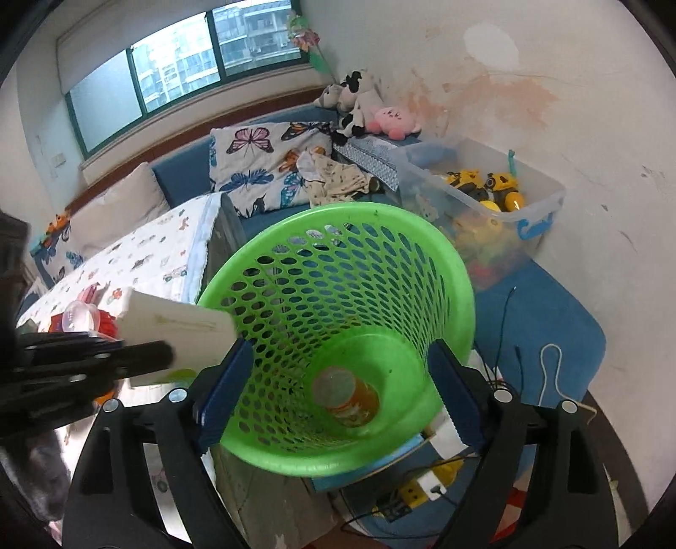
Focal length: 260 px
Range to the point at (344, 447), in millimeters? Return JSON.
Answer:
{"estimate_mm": 138}
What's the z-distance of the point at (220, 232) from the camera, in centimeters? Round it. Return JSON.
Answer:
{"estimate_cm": 46}
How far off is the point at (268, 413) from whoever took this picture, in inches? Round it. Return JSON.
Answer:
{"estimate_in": 10}
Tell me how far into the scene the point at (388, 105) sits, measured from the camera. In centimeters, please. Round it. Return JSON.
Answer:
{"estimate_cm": 103}
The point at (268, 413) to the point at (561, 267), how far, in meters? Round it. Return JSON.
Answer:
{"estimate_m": 0.76}
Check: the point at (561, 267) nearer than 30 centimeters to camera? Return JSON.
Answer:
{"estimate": false}
